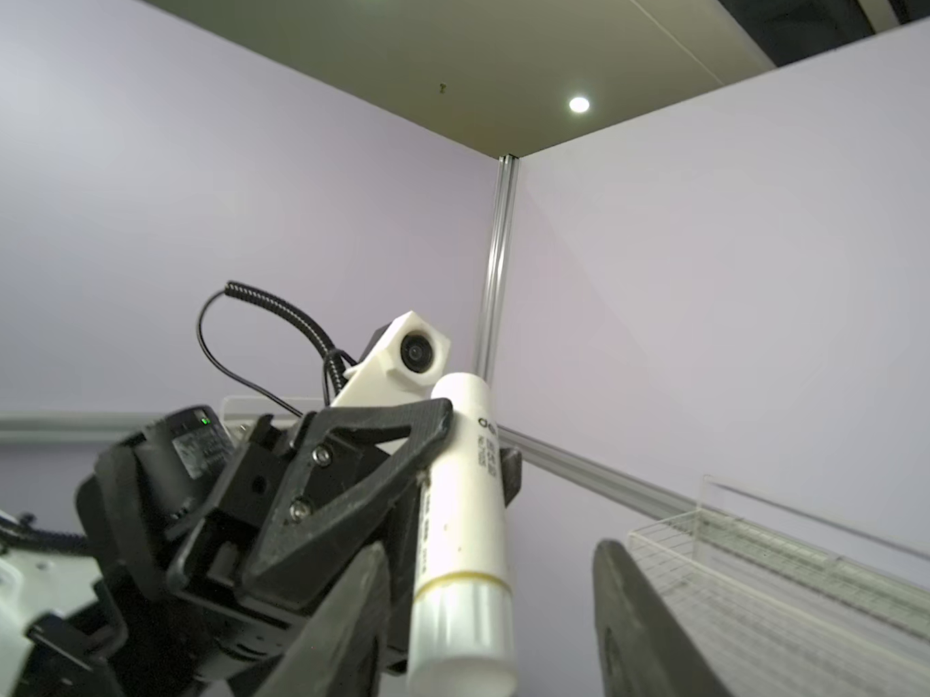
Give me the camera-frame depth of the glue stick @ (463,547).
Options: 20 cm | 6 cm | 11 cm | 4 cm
11 cm
